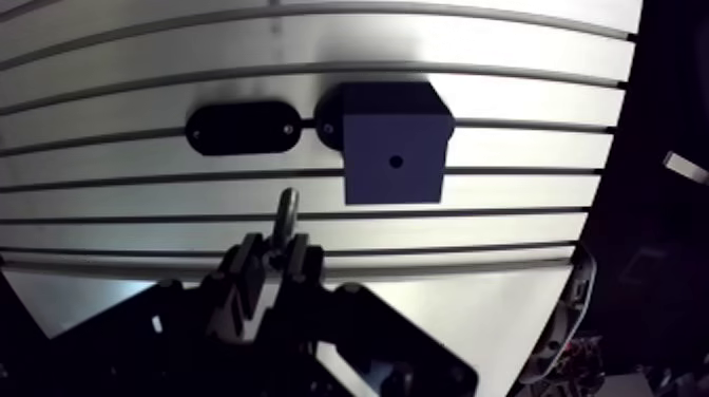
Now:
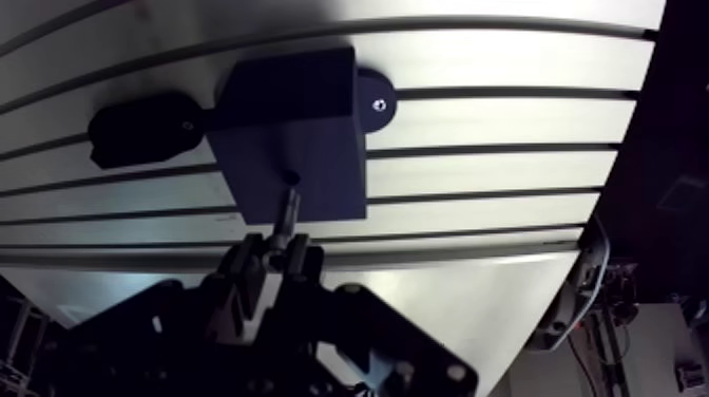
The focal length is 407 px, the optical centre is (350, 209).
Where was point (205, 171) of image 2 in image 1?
[282, 177]
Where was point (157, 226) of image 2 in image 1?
[215, 232]
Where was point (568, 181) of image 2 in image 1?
[564, 201]
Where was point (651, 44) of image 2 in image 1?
[622, 92]
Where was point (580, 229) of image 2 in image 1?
[573, 247]
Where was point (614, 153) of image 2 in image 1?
[597, 178]
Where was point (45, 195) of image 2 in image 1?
[102, 191]
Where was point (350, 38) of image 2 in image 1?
[427, 76]
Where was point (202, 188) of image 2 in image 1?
[274, 194]
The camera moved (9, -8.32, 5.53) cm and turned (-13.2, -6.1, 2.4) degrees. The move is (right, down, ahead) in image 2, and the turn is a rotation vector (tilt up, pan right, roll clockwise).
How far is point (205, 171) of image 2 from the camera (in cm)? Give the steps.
Match in image 1: (282, 177)
Lens distortion: too large to triangulate
Depth by eye ≈ 30.9 cm
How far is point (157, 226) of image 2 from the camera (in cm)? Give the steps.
Match in image 1: (215, 232)
Lens distortion: too large to triangulate
Depth by eye ≈ 36.5 cm
